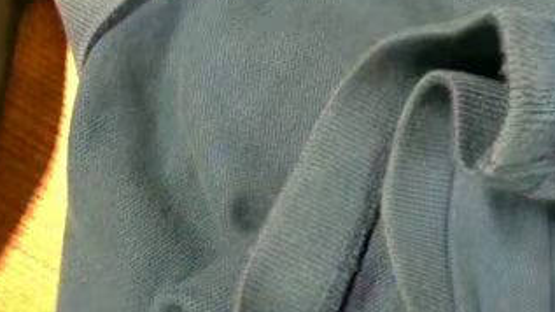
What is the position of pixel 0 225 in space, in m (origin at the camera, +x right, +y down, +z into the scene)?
(-0.093, 0.023, 0.203)

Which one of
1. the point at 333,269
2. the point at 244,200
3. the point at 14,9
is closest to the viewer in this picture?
the point at 333,269

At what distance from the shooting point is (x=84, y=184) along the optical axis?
17.1 centimetres

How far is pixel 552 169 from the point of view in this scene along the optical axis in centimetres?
12.3

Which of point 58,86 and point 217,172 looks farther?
point 58,86

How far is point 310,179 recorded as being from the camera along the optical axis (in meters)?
0.14

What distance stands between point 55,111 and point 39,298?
0.207ft

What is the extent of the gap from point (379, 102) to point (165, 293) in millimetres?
78

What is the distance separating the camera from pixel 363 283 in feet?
0.45

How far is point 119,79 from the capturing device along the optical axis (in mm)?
172

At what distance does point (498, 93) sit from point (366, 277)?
5.4 centimetres

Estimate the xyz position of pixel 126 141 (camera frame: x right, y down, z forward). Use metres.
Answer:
(-0.043, -0.004, 0.170)

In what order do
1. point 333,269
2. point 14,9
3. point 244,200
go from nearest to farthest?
point 333,269 → point 244,200 → point 14,9

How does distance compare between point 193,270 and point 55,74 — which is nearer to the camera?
point 193,270

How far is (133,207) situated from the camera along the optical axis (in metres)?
0.17

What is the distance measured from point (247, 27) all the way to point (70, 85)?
0.243ft

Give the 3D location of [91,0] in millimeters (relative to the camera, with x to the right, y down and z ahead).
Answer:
(-55, -47, 178)

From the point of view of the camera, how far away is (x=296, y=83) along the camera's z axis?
16.2cm

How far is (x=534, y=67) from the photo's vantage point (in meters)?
0.12

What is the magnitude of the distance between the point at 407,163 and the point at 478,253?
2.8cm

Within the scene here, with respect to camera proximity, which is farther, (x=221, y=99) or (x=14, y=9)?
(x=14, y=9)

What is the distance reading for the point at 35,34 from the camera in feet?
0.69
